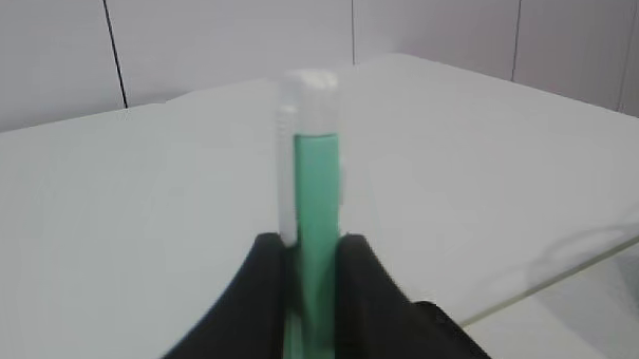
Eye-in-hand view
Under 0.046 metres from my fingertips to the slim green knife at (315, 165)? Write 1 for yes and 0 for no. 1
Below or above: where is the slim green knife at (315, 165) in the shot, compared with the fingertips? above
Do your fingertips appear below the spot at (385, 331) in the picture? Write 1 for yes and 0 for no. 0
